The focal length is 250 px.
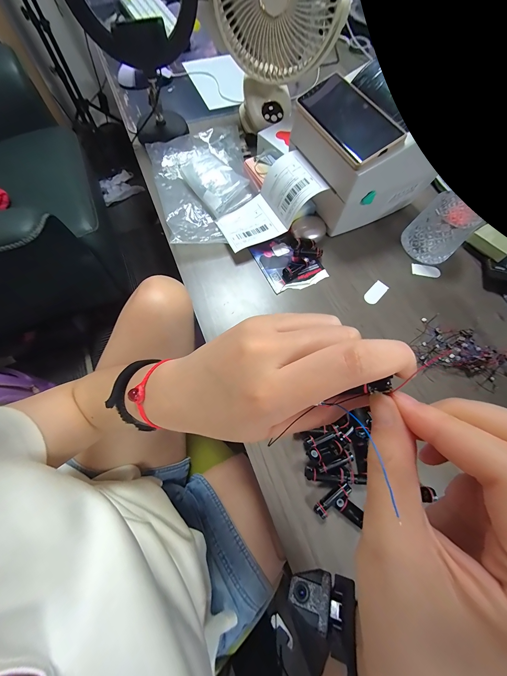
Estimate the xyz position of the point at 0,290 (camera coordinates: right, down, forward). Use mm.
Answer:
(-809, -152, 801)

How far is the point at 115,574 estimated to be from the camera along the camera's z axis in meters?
0.192

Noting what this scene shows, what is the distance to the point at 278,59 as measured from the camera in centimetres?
46.0

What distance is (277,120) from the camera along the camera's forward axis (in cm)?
52.5

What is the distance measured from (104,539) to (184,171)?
22.11 inches

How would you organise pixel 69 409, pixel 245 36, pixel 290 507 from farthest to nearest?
pixel 245 36 → pixel 290 507 → pixel 69 409

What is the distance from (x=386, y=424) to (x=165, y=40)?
65.0 centimetres

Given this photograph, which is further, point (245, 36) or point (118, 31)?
point (245, 36)

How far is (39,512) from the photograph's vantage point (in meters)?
0.187

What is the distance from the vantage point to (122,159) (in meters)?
1.482

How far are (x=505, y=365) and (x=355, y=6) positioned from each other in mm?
1068

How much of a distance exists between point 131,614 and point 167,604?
31 mm

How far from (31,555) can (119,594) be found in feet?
0.224

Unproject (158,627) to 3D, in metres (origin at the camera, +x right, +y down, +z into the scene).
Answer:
(-0.069, 0.209, 0.181)

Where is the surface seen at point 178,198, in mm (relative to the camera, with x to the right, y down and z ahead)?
(-142, -263, 472)

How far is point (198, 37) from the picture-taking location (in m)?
0.691

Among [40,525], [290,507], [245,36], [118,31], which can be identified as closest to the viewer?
[40,525]

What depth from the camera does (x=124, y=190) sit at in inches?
56.82

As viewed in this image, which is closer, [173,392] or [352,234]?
[173,392]

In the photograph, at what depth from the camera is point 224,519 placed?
1.361 ft

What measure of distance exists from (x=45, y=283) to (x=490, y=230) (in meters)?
1.216

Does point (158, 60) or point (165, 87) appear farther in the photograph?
point (165, 87)

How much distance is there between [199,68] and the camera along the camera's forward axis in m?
0.644
